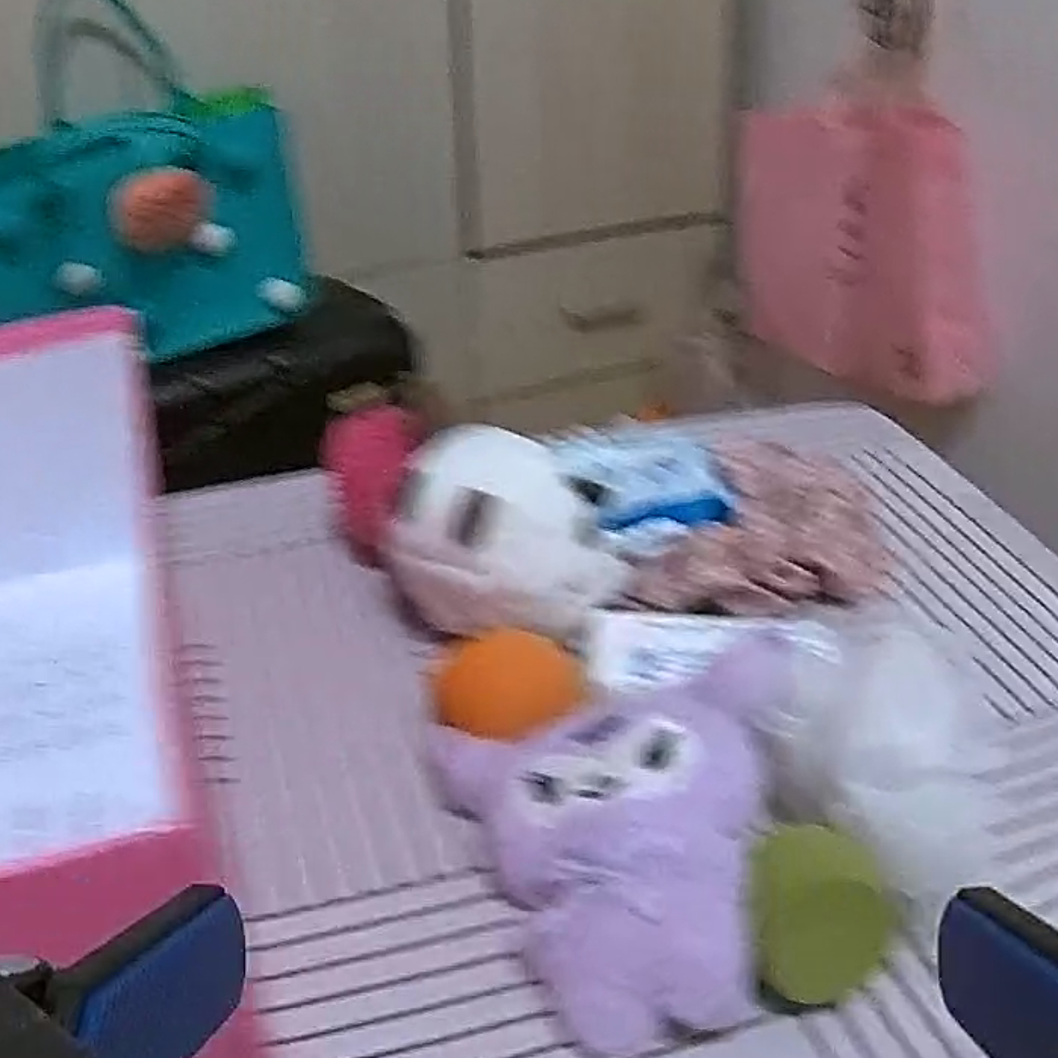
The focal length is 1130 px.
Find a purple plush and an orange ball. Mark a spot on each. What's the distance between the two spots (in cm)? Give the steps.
Purple plush: at (622, 818), depth ≈ 28.2 cm
Orange ball: at (504, 680), depth ≈ 34.0 cm
Difference across the image ≈ 4.7 cm
Depth difference = 34.0 - 28.2 = 5.8 cm
Total distance = sqrt(difference across the image^2 + depth difference^2) = sqrt(4.7^2 + 5.8^2) = 7.5 cm
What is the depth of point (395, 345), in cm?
102.2
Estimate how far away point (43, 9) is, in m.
0.86
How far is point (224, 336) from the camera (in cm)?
95.6
